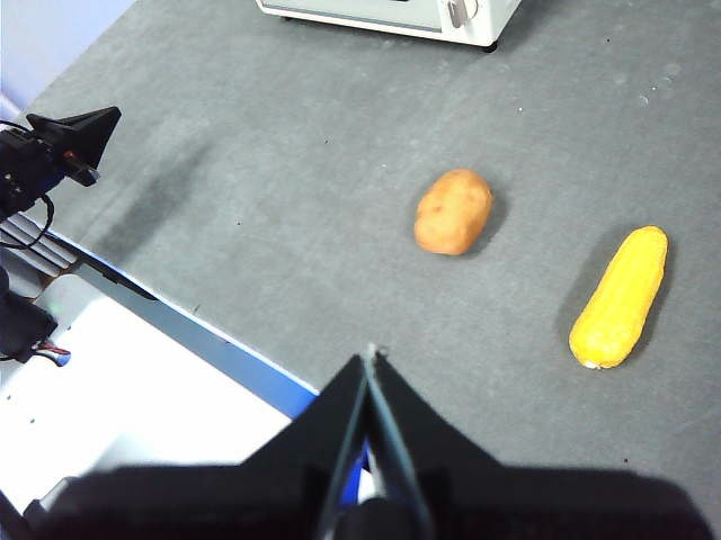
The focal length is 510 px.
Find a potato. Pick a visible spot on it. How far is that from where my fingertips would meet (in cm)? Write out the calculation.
Where the fingertips would meet: pixel (368, 365), depth ~ 13.4 cm
Potato: pixel (452, 214), depth ~ 44.8 cm
Ahead = object depth - fingertip depth = 44.8 - 13.4 = 31.4 cm
Right of the fingertips ~ 7.3 cm
Down from the fingertips ~ -7.4 cm
Distance = sqrt(ahead**2 + right**2 + down**2) = sqrt(31.4**2 + 7.3**2 + (-7.4)**2) = 33.1 cm
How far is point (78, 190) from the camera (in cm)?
68.3
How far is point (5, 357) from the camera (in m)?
0.558
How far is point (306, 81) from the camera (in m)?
0.668
